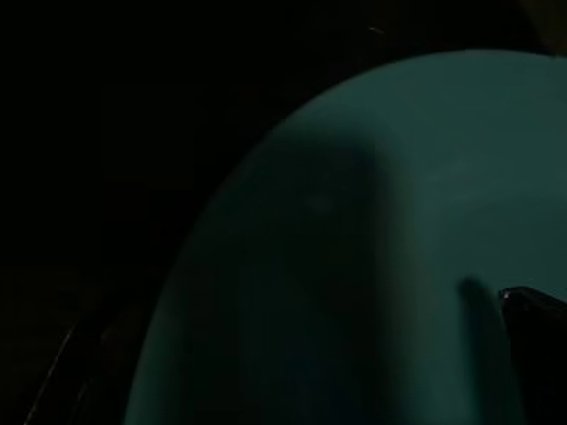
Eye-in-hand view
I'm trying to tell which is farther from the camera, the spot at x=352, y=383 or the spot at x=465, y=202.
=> spot at x=465, y=202
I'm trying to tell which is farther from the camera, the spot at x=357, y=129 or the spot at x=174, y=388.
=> spot at x=357, y=129
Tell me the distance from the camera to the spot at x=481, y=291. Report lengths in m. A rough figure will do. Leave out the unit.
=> 0.13
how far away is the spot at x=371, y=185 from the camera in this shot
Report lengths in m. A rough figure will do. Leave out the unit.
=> 0.13
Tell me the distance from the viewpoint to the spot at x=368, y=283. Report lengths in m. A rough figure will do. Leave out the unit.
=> 0.12
